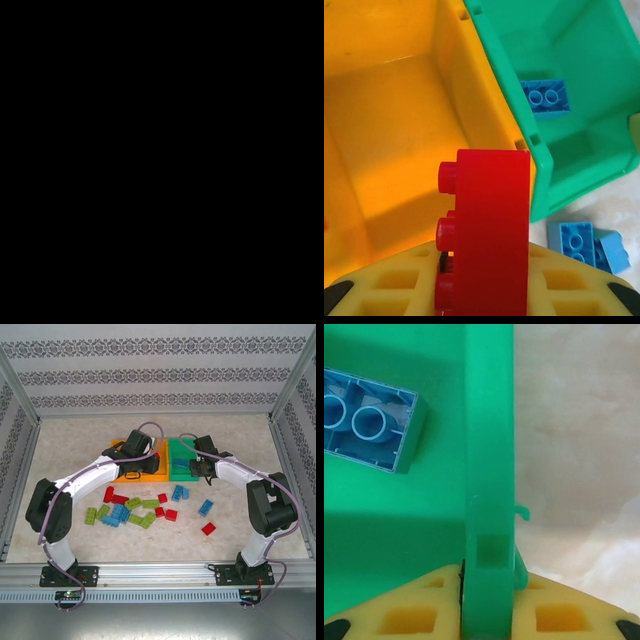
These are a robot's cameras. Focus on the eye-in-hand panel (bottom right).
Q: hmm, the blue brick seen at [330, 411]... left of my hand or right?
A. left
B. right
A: A.
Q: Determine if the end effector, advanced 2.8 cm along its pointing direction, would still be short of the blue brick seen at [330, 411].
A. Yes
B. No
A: A.
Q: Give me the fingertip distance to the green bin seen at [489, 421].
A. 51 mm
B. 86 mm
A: A.
